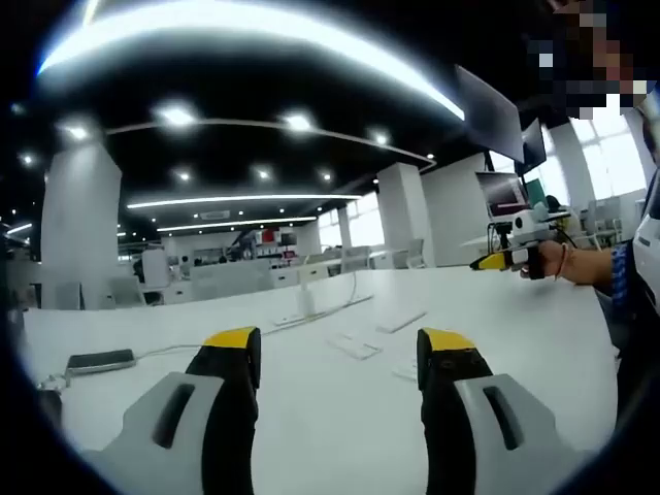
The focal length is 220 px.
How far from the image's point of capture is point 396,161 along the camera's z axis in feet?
14.667

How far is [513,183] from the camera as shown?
78.8 cm

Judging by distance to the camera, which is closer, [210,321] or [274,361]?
[274,361]

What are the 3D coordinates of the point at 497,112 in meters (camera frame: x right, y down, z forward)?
(0.813, -0.656, 0.729)

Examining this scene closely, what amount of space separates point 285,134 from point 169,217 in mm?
3975

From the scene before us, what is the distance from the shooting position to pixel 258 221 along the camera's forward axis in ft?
17.839

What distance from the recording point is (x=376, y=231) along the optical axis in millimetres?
5605

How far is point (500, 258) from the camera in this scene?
295 millimetres

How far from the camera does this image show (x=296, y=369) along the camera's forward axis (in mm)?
261

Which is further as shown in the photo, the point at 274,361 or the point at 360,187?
the point at 360,187

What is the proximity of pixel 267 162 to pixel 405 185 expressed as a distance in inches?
112.79

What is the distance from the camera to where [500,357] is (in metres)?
0.174

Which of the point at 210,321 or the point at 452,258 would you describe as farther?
the point at 452,258

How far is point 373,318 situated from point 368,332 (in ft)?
0.261

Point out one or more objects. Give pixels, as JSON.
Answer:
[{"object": "white table", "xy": [308, 433]}]

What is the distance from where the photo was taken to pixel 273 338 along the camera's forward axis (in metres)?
0.389

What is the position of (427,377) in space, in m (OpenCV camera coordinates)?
(0.040, 0.060, 0.076)

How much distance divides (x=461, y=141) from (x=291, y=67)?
356.6 centimetres
